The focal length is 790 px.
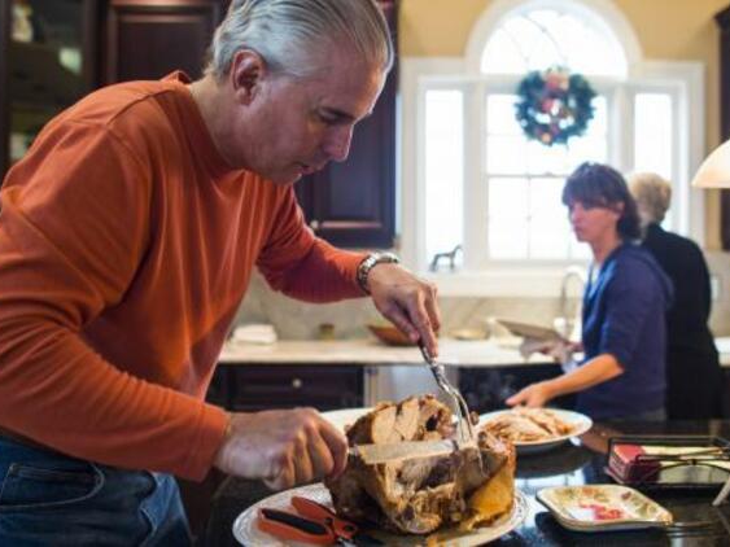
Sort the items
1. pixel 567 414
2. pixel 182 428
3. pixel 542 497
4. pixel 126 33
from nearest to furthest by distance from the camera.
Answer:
pixel 182 428 < pixel 542 497 < pixel 567 414 < pixel 126 33

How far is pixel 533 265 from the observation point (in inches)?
156

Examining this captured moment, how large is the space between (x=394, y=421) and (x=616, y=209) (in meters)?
1.48

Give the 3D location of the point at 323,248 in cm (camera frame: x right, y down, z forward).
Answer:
(-8, -5, 144)

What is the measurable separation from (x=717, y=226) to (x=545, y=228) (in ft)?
2.64

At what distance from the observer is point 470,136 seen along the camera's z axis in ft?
12.7

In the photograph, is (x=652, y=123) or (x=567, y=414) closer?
(x=567, y=414)

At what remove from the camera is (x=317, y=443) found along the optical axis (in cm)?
85

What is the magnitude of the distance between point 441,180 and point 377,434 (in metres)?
2.88

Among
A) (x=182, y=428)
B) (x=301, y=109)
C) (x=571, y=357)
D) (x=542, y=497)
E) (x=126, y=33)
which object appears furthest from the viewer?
(x=126, y=33)

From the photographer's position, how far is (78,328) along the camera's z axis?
2.67ft

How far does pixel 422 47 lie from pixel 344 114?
293cm

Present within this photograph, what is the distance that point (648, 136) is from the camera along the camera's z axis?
3945mm

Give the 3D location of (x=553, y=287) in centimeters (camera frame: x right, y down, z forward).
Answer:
(89, 6, 378)

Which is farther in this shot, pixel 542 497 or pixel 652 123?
pixel 652 123

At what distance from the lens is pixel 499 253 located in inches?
156

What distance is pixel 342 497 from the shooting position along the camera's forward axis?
1062mm

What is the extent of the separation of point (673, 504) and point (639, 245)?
4.78ft

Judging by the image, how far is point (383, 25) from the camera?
977mm

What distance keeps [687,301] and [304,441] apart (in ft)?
7.30

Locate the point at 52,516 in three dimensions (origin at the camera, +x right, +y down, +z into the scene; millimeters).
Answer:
(-380, 295, 961)

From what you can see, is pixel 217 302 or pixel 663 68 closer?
pixel 217 302

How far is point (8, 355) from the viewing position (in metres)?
0.75
